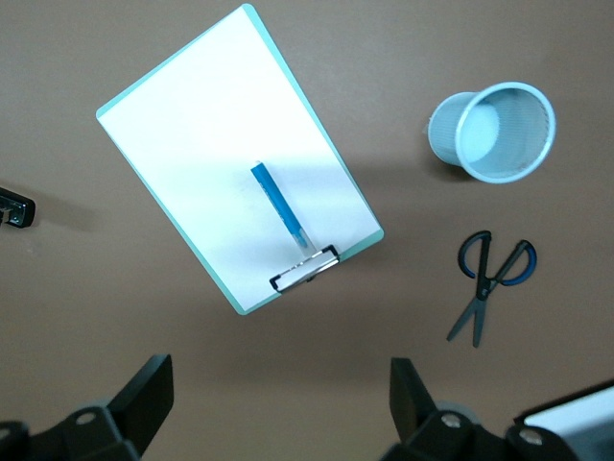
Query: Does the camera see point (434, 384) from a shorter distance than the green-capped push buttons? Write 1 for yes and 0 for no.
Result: not in this picture
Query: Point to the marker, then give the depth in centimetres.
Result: (279, 208), 44.7 cm
